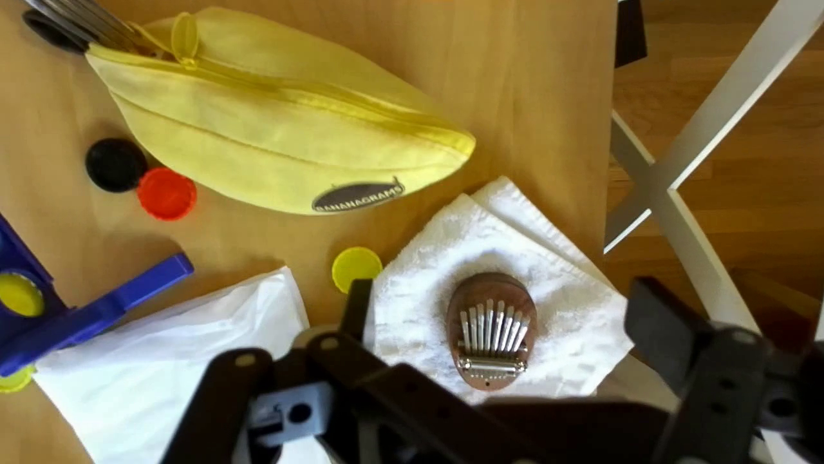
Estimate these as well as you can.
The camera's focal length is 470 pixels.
> What is the longest measurement of the plump yellow fabric pouch, in meters? Digits only.
0.195
> Tell which is farther away: the pale wooden tabletop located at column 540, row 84 or the plump yellow fabric pouch.
pale wooden tabletop
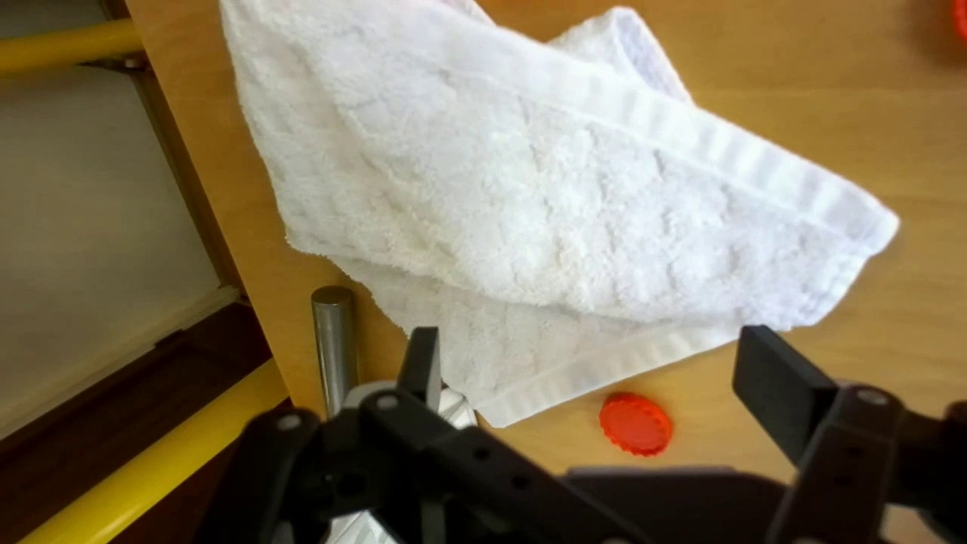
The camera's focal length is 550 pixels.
> Tell which is farther away: the red disc or the metal rod.
metal rod
